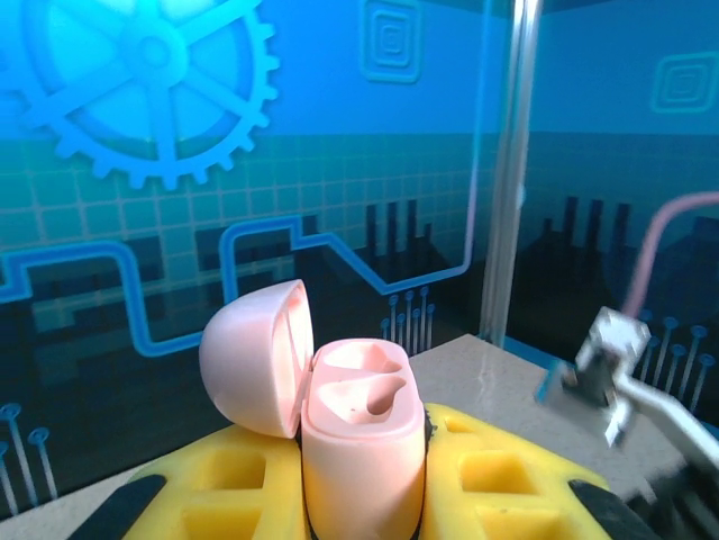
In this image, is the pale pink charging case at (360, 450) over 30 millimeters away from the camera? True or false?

True.

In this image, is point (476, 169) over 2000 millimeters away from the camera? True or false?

False.

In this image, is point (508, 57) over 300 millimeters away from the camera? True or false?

True.

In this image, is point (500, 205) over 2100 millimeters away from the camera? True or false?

False.

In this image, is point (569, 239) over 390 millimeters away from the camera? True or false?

True.

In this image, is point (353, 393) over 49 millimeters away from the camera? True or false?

True.

